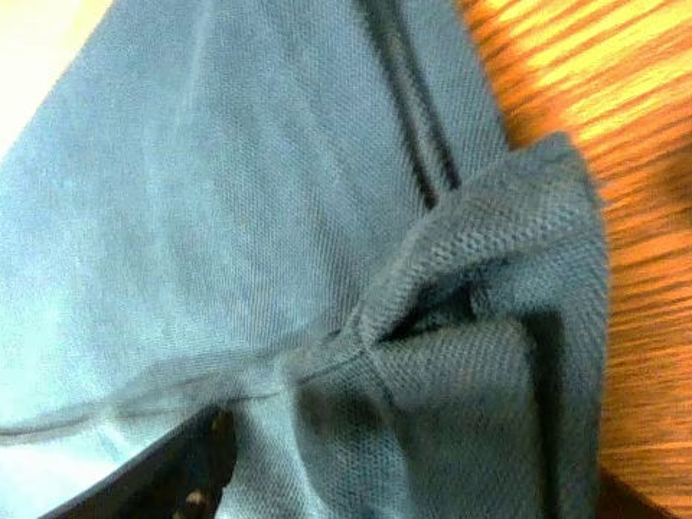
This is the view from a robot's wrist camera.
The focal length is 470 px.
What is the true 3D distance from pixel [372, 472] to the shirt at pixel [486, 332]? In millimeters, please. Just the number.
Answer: 39
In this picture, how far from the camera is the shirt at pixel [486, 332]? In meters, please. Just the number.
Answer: 0.079
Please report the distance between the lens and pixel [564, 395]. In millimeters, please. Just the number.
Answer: 76
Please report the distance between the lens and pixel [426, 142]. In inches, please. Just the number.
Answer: 3.4
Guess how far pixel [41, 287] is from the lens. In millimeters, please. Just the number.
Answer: 167
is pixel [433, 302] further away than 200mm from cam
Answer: No.
